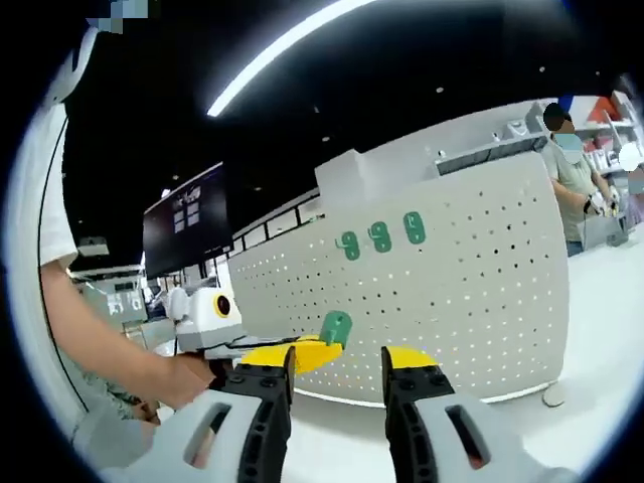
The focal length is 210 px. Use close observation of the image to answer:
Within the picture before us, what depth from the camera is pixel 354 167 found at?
111.97 inches

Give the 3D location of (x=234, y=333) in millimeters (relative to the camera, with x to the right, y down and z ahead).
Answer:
(-112, 99, 209)

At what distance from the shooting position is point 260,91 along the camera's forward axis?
172.5cm

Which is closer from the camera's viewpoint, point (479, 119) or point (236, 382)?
point (236, 382)

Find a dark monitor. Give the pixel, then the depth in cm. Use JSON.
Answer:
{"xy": [186, 216], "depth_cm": 71.2}

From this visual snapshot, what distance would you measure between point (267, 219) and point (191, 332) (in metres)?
4.556

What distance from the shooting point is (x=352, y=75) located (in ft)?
5.641

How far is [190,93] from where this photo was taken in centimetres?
130.4

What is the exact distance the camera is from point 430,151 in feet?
7.791

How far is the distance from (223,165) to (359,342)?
30.31 inches

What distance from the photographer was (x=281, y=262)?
1.379ft

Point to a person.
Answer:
[572, 170]

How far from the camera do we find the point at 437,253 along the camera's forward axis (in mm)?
261

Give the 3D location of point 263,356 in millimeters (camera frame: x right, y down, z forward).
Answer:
(-34, 53, 89)

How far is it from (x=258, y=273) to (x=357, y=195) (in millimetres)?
2535

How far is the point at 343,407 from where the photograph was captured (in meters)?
0.345

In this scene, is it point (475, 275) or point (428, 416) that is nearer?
point (428, 416)

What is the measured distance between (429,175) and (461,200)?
258.8cm

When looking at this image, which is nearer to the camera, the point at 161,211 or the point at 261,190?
the point at 161,211
